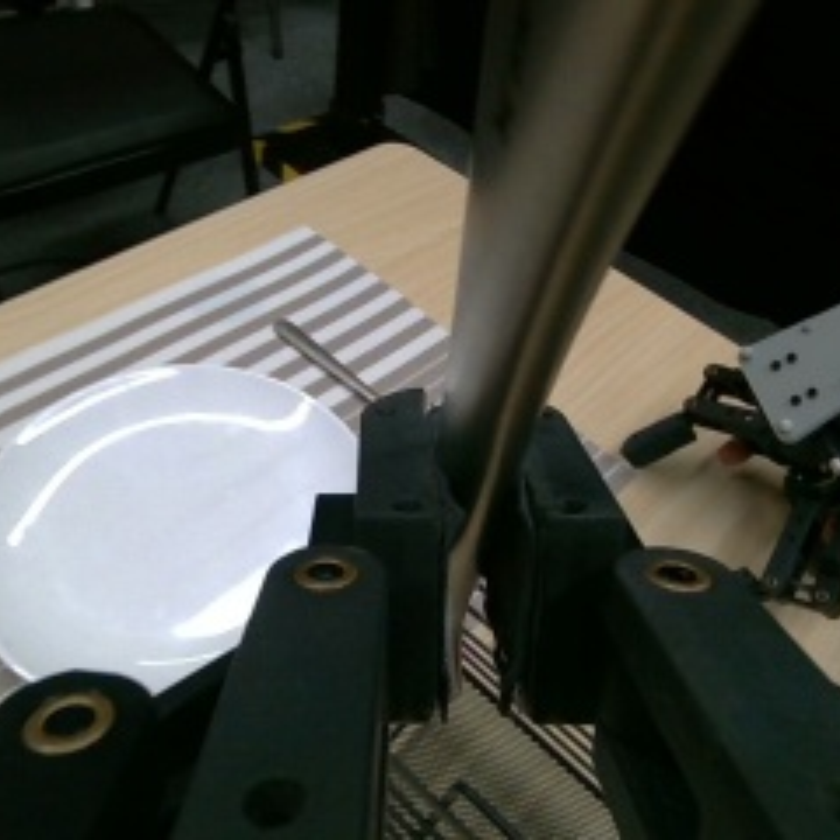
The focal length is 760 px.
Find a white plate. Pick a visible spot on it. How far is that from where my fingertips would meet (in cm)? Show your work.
Where the fingertips would meet: pixel (460, 470), depth ≈ 11.4 cm
White plate: pixel (141, 505), depth ≈ 38.8 cm
Ahead = object depth - fingertip depth = 38.8 - 11.4 = 27.4 cm
Right of the fingertips ≈ -13.9 cm
Down from the fingertips ≈ 3.6 cm
Total distance = √(ahead² + right² + down²) = √(27.4² + (-13.9)² + 3.6²) = 30.9 cm
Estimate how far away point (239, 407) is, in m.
0.429
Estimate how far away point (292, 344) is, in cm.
47.8
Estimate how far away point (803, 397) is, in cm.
32.1
